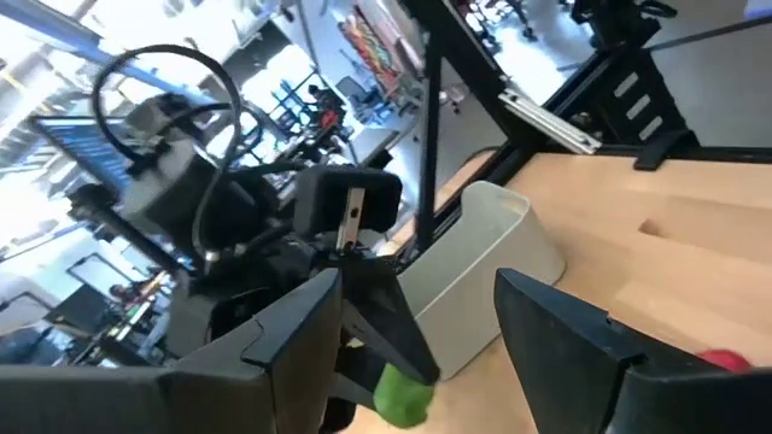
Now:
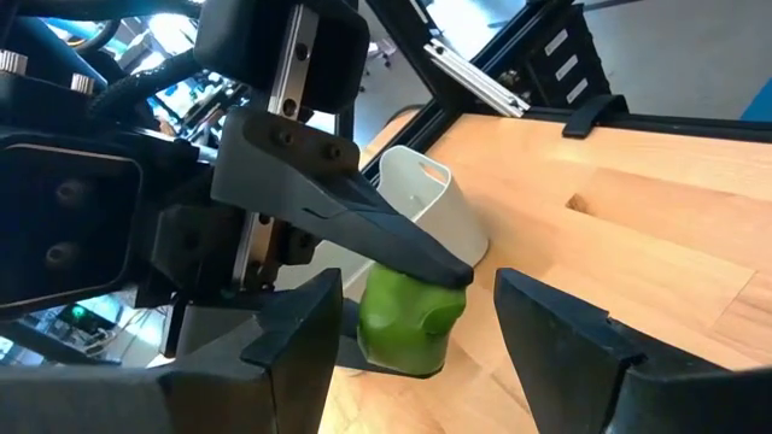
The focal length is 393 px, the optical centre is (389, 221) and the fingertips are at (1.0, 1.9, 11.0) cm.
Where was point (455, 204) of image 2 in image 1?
[532, 230]
